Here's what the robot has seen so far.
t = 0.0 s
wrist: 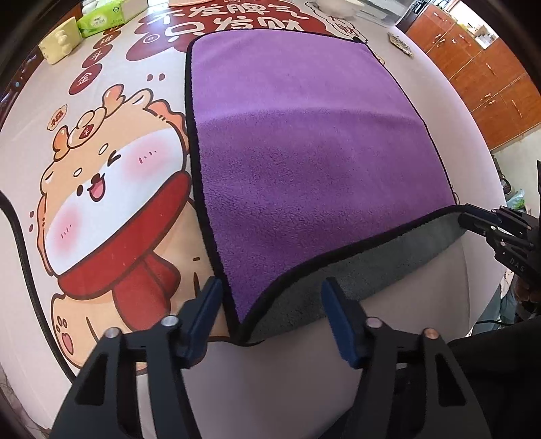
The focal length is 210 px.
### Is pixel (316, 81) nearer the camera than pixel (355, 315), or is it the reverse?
It's pixel (355, 315).

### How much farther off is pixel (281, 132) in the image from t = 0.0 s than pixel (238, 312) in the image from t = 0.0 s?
Approximately 1.2 in.

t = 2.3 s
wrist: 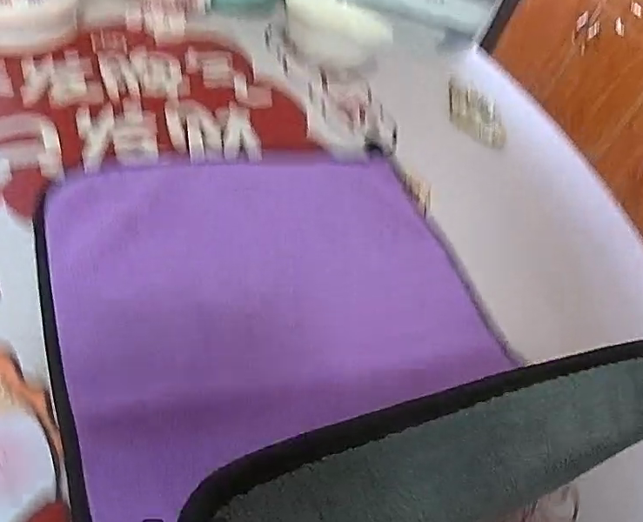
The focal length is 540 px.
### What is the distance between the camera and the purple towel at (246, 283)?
Looks like 12.4 in.

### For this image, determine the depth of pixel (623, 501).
About 13.6 in from the camera.

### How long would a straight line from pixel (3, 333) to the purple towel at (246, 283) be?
It's about 5.6 in.

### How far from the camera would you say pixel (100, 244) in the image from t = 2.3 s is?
Roughly 11.6 in.

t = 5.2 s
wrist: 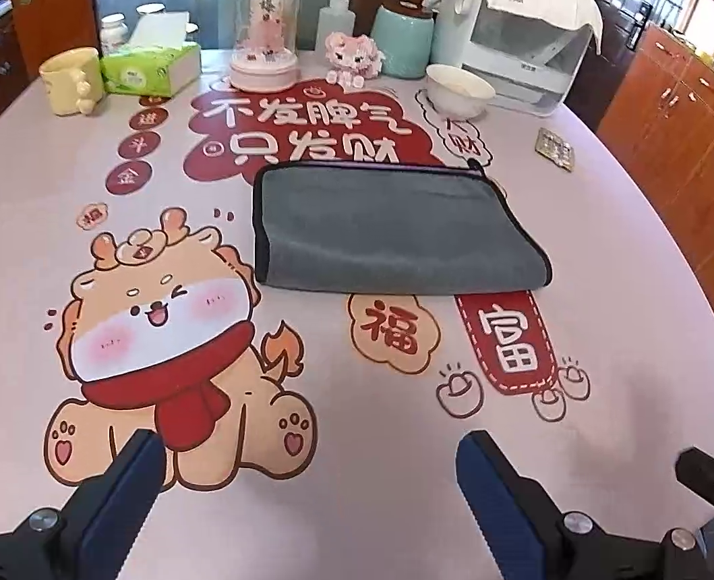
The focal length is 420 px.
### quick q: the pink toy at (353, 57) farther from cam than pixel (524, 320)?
Yep

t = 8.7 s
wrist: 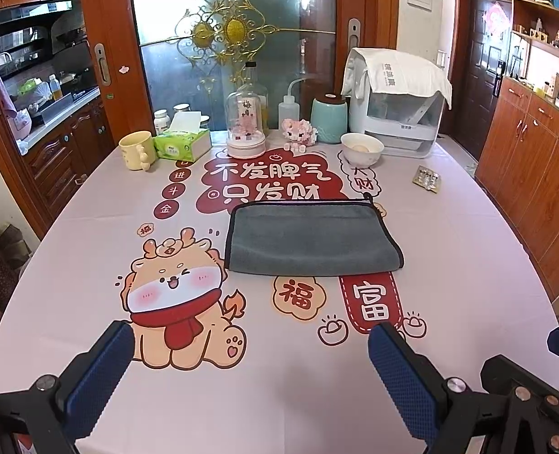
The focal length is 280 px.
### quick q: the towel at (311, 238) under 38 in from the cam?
Yep

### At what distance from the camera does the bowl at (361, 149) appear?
It's about 27.1 in away.

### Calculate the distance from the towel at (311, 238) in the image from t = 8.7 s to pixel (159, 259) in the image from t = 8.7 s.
Just about 10.7 in.

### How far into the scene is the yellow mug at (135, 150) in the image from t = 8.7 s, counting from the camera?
It's about 24.8 in away.

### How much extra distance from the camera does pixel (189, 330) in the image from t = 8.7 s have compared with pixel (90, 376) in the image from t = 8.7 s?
Something like 11.8 in.

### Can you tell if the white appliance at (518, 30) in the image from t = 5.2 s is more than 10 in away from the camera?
Yep

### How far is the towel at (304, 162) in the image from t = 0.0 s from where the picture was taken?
5.9 in, roughly.

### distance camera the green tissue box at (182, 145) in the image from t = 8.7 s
Around 26.5 in.

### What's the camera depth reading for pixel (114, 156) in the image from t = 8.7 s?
Roughly 30.0 in.

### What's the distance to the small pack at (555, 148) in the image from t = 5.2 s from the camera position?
That's 25.2 in.

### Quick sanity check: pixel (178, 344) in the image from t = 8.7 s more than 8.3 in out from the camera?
Yep

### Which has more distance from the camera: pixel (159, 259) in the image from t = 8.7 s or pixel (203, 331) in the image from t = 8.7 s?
The farther one is pixel (159, 259) in the image from t = 8.7 s.

